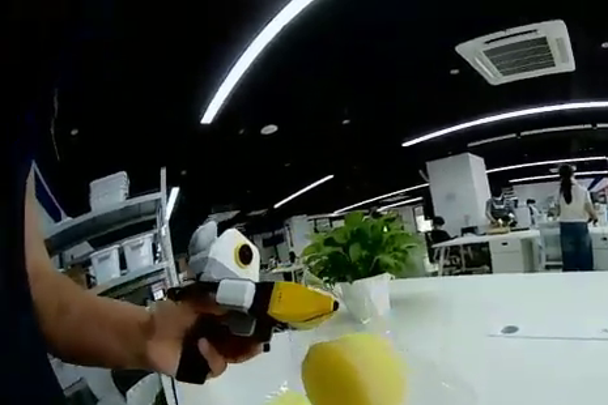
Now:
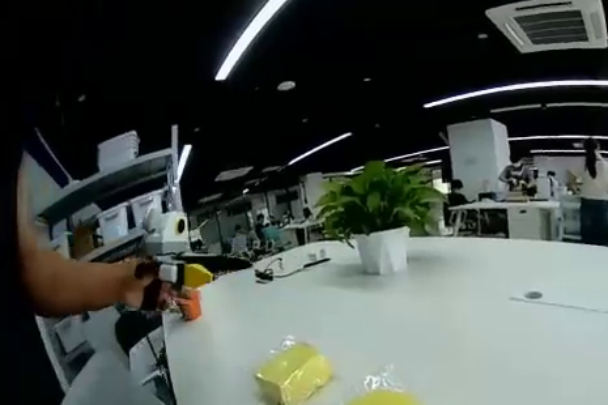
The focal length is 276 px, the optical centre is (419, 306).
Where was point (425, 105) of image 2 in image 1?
[404, 143]
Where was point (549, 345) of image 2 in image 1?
[523, 376]
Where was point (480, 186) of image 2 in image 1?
[462, 221]
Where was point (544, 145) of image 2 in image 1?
[521, 174]
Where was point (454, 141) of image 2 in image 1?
[433, 178]
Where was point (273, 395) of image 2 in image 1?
out of view
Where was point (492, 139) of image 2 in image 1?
[470, 173]
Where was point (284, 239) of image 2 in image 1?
hidden
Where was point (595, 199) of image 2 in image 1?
[574, 222]
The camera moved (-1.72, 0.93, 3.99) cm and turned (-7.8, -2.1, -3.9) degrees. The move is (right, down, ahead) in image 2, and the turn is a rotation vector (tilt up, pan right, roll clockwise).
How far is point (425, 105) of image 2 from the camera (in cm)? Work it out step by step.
Match in image 1: (404, 143)
Lens distortion: too large to triangulate
Depth: about 357.4 cm
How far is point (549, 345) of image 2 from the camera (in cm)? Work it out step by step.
Match in image 1: (523, 376)
Lens distortion: too large to triangulate
Depth: about 36.1 cm
